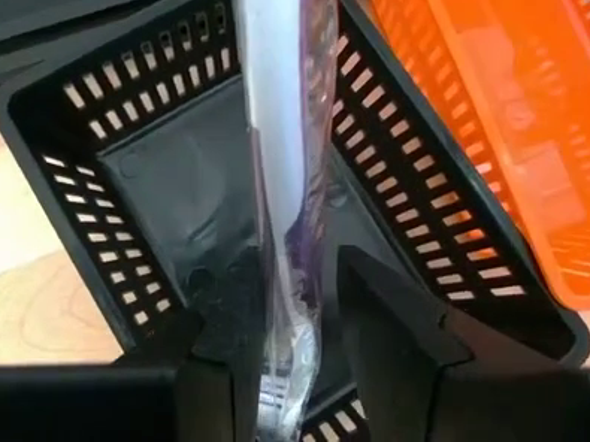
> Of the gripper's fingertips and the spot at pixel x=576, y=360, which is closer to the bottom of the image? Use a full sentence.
The spot at pixel x=576, y=360 is closer to the bottom edge than the gripper's fingertips.
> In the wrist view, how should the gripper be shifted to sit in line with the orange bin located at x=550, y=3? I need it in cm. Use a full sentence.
The sideways and vertical offset from the gripper's axis to the orange bin located at x=550, y=3 is 12.3 cm right and 5.6 cm up.
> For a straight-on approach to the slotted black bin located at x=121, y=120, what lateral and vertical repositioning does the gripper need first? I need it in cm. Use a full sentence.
Aiming the tool tip at the slotted black bin located at x=121, y=120 without moving forward requires 5.8 cm left and 1.5 cm up.
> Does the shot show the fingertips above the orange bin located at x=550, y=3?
No.
